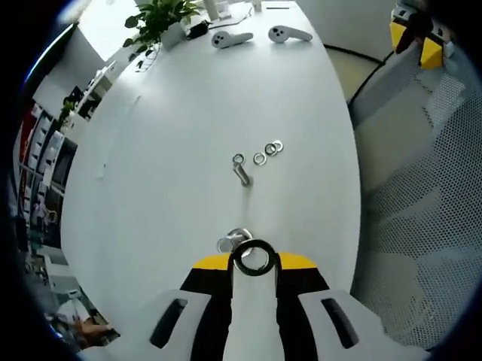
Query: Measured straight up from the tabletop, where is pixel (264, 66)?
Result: about 0 millimeters
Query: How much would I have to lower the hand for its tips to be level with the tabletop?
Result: about 80 millimeters
